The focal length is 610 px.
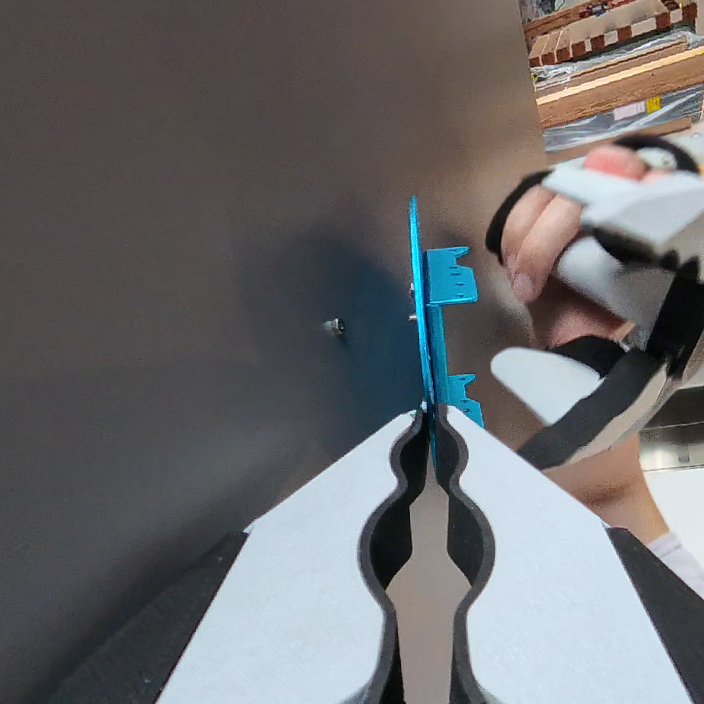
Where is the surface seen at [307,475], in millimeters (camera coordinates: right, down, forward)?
(-9, 28, 133)

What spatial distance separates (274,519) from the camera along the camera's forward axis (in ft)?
0.320

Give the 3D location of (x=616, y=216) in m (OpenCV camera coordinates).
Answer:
(0.068, -0.033, 0.157)

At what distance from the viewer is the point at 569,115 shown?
14.352 feet

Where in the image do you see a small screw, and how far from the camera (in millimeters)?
(333, 326), 157 millimeters

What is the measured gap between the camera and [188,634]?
0.077 metres

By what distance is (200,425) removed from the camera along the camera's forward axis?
10.7cm

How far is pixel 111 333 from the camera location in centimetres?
9.5

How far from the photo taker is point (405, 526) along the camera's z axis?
102mm

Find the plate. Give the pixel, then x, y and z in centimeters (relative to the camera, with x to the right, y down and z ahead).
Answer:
(424, 310), at (1.8, -0.8, 14.9)

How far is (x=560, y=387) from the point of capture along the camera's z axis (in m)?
0.236

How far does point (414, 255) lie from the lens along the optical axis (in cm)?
14.7
